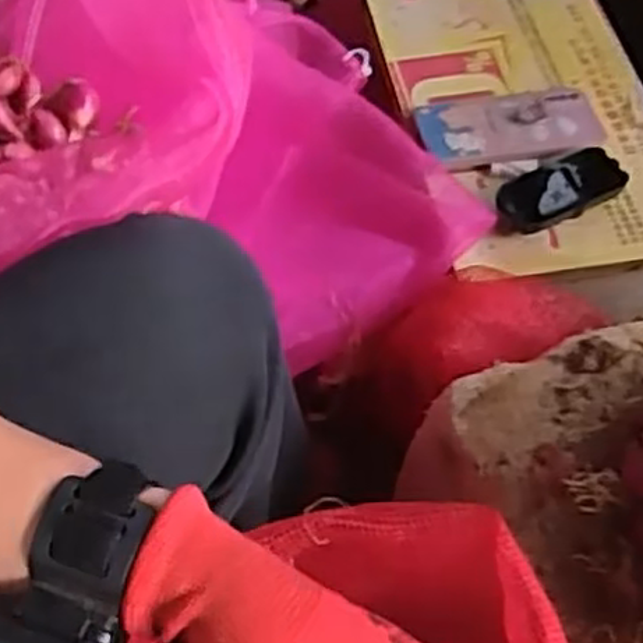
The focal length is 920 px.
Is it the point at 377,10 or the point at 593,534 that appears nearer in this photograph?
the point at 593,534

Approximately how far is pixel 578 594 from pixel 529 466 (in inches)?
3.25

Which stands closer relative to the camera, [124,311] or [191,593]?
[191,593]

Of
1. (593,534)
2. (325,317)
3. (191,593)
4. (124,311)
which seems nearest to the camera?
(191,593)

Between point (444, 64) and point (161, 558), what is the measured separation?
0.764 meters

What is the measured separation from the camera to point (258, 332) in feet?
1.378

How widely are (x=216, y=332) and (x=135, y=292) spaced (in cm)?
4.0

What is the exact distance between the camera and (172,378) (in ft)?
1.268

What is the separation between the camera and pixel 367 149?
85.0cm

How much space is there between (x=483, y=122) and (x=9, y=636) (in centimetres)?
70.9

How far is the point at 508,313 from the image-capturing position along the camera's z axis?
72.2 cm

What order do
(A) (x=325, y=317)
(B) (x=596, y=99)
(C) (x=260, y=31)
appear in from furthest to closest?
(B) (x=596, y=99) > (C) (x=260, y=31) > (A) (x=325, y=317)

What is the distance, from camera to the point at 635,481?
0.516m

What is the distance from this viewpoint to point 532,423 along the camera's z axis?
1.939 ft

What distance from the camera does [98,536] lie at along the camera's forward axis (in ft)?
0.990

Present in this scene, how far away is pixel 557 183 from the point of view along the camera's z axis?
839 millimetres

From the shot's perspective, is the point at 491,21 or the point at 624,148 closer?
the point at 624,148

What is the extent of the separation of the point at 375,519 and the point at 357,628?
0.176m

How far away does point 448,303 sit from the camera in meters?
0.731

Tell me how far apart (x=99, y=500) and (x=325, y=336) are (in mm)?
451

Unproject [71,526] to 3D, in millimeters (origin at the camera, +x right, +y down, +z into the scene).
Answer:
(-85, 70, 303)

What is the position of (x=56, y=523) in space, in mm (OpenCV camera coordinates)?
(-90, 69, 303)

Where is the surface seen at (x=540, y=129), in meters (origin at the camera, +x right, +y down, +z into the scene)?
(0.201, -0.177, 0.891)
